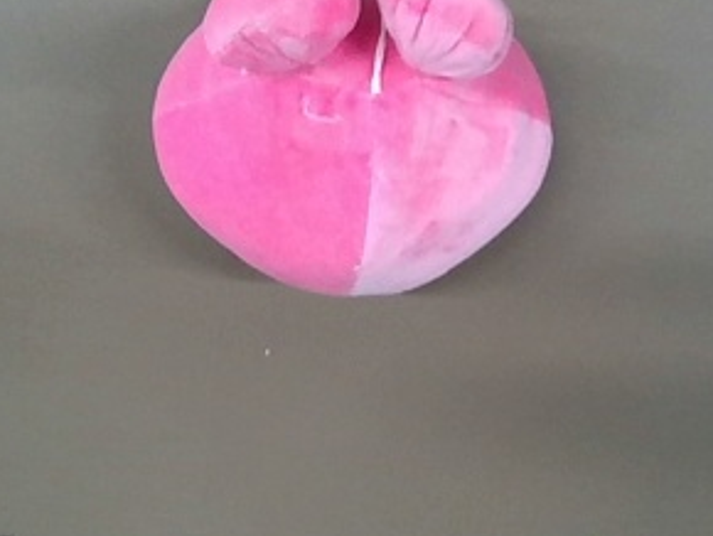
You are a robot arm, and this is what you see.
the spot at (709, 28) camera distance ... 505 mm
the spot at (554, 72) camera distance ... 510 mm
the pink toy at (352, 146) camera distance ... 379 mm
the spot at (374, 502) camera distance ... 570 mm
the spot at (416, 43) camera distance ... 341 mm
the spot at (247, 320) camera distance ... 543 mm
